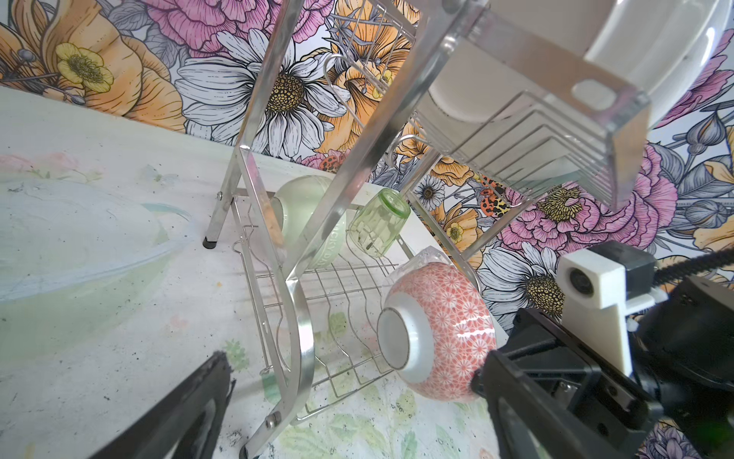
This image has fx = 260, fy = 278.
In comparison to the red patterned bowl seen at (437,340), how is the dish rack seen at (592,120) placed relative to the camera: closer or farther?
Answer:
closer
When the dish rack seen at (592,120) is moved to the red patterned bowl seen at (437,340), does it go right or left in the photo?
Answer:
left
relative to the dish rack seen at (592,120), is the red patterned bowl seen at (437,340) down or up in the photo
Answer:
down
